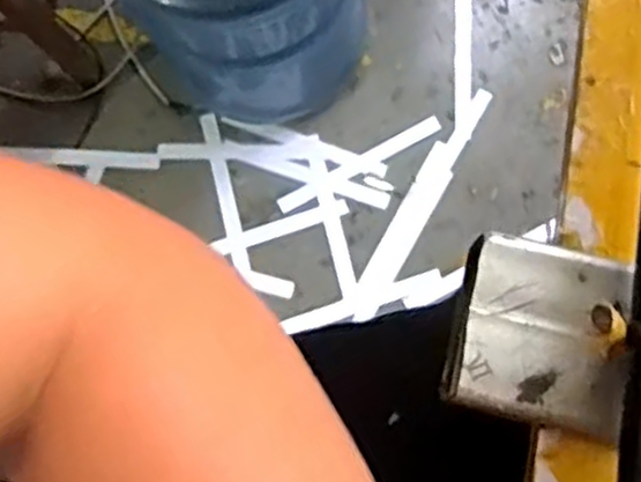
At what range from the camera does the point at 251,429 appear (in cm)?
18.4

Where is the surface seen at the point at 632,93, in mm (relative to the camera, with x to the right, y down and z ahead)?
(113, -54, 287)

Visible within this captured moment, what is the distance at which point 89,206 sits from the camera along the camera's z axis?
20.7 centimetres

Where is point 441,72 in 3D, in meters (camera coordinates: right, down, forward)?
(0.155, -0.217, 1.026)

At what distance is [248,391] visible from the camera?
0.623ft

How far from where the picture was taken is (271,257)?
1.021 meters

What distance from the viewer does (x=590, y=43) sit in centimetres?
29.1

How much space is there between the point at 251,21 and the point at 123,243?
0.585 meters

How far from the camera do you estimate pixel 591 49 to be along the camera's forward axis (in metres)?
0.291

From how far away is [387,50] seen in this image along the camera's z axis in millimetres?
1050

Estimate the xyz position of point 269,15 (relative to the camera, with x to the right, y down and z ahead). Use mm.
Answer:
(-47, -211, 753)

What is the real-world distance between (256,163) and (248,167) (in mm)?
11

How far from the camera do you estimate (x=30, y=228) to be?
191mm

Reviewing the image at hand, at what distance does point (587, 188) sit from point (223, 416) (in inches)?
6.29

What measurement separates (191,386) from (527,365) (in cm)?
12.6

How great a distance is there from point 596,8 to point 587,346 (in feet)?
0.406

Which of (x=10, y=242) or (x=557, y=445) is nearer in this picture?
(x=10, y=242)

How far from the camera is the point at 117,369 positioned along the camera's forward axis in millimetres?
180

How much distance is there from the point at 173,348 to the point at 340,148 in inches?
33.43
